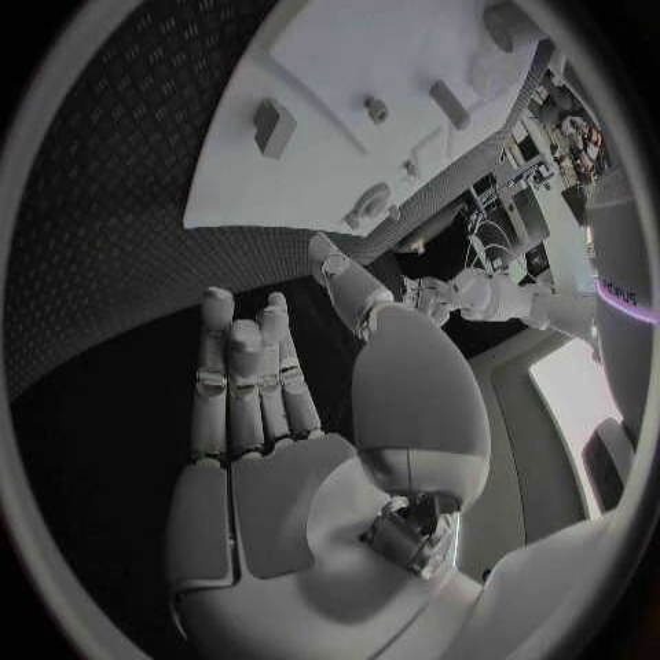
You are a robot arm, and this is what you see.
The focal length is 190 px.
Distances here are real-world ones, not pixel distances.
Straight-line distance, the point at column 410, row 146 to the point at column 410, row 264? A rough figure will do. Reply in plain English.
Straight line: 327 cm.
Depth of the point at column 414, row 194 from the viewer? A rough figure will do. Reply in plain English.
I'd say 34 cm.
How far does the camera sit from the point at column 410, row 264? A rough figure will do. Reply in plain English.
That's 302 cm.
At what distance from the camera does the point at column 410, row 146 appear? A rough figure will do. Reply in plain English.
The camera is 18 cm from the point at column 410, row 146.
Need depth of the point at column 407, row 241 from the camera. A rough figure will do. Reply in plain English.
I'd estimate 137 cm.
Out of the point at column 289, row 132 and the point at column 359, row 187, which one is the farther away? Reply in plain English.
The farther one is the point at column 359, row 187.
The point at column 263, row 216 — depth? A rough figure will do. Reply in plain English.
Roughly 17 cm from the viewpoint.
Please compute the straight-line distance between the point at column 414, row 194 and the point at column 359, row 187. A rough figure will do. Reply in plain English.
They're about 22 cm apart.
